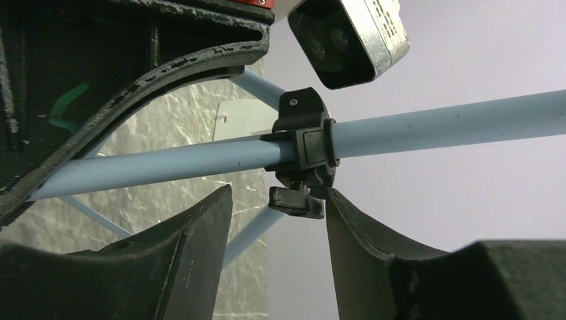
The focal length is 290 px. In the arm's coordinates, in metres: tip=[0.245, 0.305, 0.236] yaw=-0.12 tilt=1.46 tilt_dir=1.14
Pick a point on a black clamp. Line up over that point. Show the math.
Black clamp: at (308, 143)
Going straight down, the gripper lands at: (277, 195)
Error right in the image ≈ -0.018 m (measured in the arm's xy plane; from this camera angle, the point appears right of the landing spot)
Error up in the image ≈ 0.018 m
Image right, in the arm's axes = (cos(yaw), sin(yaw)) = (cos(-0.12), sin(-0.12)) = (0.993, -0.120)
Image up, in the arm's axes = (-sin(yaw), cos(yaw)) = (0.120, 0.993)
Move = error right × image right + error up × image up = -0.018 × (0.993, -0.120) + 0.018 × (0.120, 0.993) = (-0.016, 0.020) m
New position = tip + move = (0.245, 0.305) + (-0.016, 0.020) = (0.229, 0.325) m
Length of the move = √((-0.016)² + 0.020²) = 0.026 m
Lined up already (within 0.02 m)? 0.026 ≥ 0.02, so no
